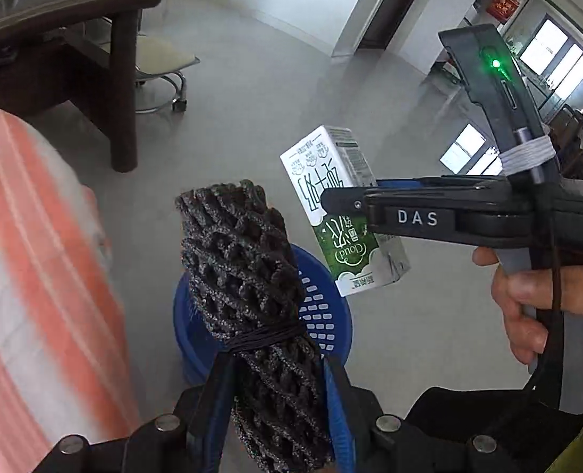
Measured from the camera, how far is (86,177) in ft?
2.367

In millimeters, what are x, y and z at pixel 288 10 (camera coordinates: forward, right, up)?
(1871, 2, 1576)

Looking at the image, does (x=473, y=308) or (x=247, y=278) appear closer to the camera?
(x=247, y=278)

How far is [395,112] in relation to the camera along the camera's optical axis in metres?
1.727

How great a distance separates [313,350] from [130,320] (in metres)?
0.576

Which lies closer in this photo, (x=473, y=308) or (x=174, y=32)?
(x=473, y=308)

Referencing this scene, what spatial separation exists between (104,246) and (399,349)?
76.2cm

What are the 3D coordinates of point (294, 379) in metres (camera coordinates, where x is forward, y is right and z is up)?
(0.100, 0.001, -0.047)

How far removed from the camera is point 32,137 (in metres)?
0.200

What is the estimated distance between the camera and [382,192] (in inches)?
4.75

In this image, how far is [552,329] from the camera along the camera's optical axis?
10.9cm

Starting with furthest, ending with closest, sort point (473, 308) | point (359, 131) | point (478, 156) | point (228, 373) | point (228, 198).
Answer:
point (478, 156) → point (359, 131) → point (473, 308) → point (228, 198) → point (228, 373)

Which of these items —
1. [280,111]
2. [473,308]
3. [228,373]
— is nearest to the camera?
[228,373]

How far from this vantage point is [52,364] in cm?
12.0

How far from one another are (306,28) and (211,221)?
228.4 centimetres

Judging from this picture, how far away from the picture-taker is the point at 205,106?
1086 millimetres

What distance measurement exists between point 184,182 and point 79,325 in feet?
2.430

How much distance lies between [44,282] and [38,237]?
0.031 metres

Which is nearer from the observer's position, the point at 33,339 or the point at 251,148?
the point at 33,339

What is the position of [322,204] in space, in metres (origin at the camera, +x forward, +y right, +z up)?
(0.179, 0.017, 0.018)

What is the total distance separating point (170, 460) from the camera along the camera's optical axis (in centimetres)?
5.6

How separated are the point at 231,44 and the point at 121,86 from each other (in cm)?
119.8

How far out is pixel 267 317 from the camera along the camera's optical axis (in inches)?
4.22
